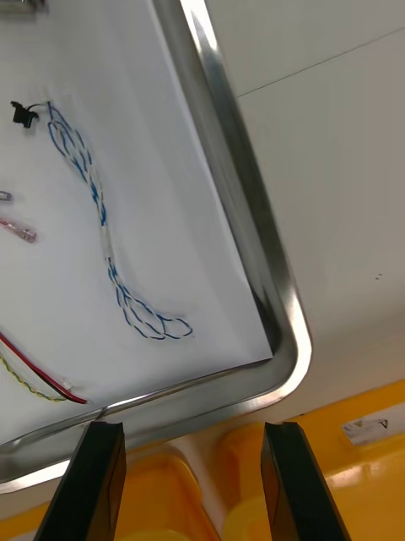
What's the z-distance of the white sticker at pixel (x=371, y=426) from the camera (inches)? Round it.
about 9 inches
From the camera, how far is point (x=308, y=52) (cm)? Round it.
about 19 centimetres
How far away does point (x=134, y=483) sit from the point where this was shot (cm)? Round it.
about 25 centimetres
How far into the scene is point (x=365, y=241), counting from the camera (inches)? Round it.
about 9 inches
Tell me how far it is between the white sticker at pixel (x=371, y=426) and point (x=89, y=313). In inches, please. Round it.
about 8 inches
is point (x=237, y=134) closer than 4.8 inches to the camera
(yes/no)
no
